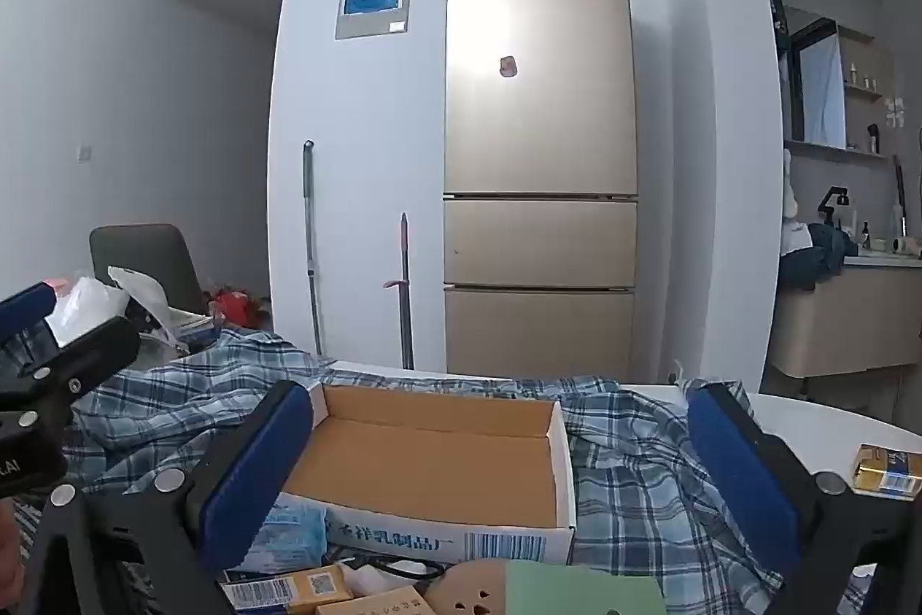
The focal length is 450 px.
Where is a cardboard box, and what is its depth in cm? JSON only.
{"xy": [439, 477], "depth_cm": 33.6}
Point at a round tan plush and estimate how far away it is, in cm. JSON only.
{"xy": [467, 596], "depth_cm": 19.4}
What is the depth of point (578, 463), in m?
0.361
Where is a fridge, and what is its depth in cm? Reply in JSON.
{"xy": [540, 85], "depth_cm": 113.3}
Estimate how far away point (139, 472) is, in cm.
25.0
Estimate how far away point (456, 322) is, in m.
1.243
